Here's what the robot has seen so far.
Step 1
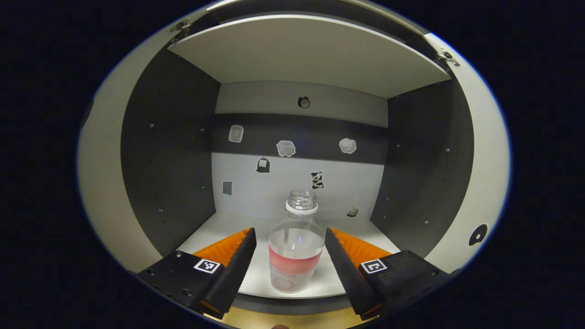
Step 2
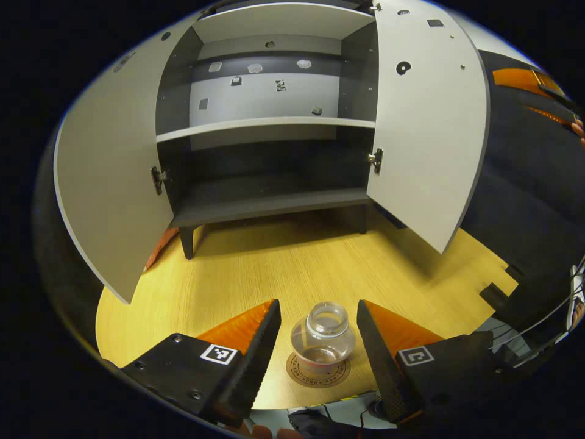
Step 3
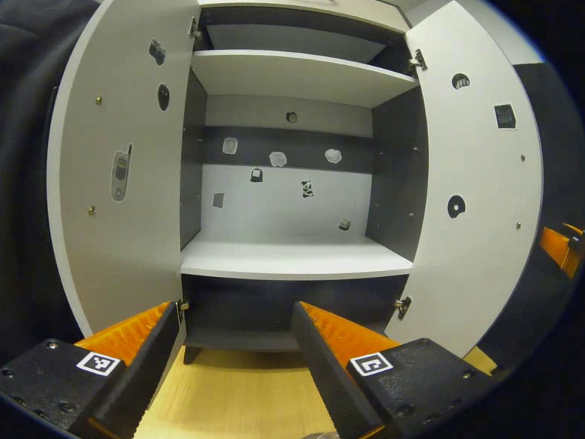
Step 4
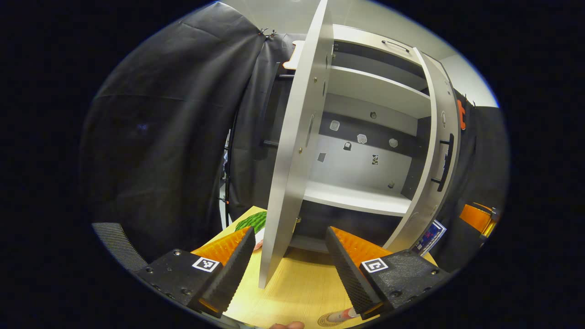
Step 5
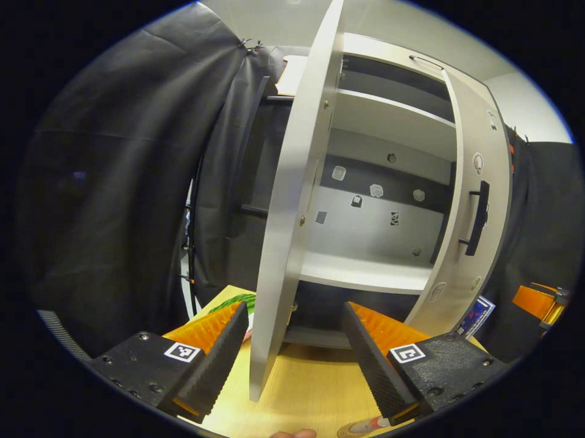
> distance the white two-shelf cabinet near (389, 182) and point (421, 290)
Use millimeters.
426
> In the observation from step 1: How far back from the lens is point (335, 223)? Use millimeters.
409
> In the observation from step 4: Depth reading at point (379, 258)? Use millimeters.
64
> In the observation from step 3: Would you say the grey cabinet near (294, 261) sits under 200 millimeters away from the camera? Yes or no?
No.
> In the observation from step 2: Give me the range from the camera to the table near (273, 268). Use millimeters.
411
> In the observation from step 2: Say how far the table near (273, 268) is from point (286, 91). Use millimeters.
612
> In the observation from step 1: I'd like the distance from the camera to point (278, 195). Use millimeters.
404
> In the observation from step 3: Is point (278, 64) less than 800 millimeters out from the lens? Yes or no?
Yes.
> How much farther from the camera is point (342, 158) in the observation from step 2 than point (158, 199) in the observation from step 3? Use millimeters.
310
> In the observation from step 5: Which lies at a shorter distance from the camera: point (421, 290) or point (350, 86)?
point (421, 290)
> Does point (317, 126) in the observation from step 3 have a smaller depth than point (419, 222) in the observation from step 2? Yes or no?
No.
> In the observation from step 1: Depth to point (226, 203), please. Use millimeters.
406
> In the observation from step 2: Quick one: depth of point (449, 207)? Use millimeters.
204
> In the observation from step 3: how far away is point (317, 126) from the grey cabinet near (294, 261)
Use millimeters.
445
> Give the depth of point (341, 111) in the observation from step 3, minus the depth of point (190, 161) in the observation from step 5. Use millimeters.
137
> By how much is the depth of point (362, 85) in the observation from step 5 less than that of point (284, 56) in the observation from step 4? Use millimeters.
154
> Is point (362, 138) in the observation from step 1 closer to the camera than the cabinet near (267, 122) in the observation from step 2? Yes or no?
No.
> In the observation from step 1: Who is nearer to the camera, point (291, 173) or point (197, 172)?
point (197, 172)
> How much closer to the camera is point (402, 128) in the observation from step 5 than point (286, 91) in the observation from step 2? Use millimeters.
75
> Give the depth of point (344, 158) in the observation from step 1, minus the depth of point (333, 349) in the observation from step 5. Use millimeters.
-107
